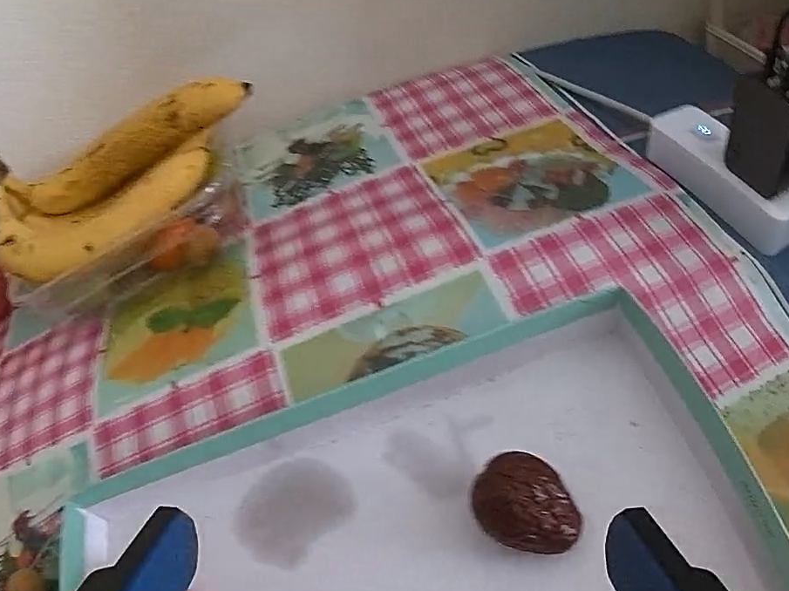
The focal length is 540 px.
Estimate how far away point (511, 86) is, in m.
0.390
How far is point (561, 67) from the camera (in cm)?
40.1
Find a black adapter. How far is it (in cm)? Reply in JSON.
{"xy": [775, 126], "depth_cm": 20.6}
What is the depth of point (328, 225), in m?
0.338
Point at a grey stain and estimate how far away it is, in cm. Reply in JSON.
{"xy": [301, 499], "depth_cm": 23.5}
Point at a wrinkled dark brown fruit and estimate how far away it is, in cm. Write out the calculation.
Pixel: (523, 507)
Endpoints: (501, 543), (555, 471)
Apparent span = sqrt((555 - 501)^2 + (543 - 471)^2) = 90 px
Real span: about 3.3 cm
Depth = focal length * real span / apparent span = 540 * 3.3 / 90 = 19.8 cm
